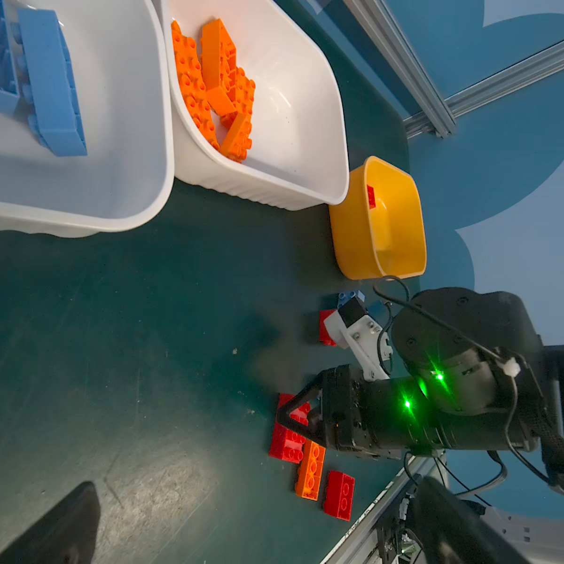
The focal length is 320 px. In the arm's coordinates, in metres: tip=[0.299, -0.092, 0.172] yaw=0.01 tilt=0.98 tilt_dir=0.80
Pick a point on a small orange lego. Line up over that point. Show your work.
Small orange lego: at (192, 87)
Spot straight below the gripper: (79, 412)
Offset right in the picture ≈ 0.059 m
Offset up in the picture ≈ 0.244 m
Picture right, in the arm's axes = (cos(yaw), sin(yaw)) = (cos(0.01), sin(0.01)) = (1.000, 0.010)
Picture up, in the arm's axes = (-sin(yaw), cos(yaw)) = (-0.010, 1.000)
Move = offset right × picture right + offset up × picture up = 0.059 × (1.000, 0.010) + 0.244 × (-0.010, 1.000) = (0.057, 0.245) m
Goal = tip + move = (0.299, -0.092) + (0.057, 0.245) = (0.356, 0.153) m
Distance to move = √(0.057² + 0.245²) = 0.252 m
Lined up to begin with (within 0.02 m)? 0.252 ≥ 0.02, so no
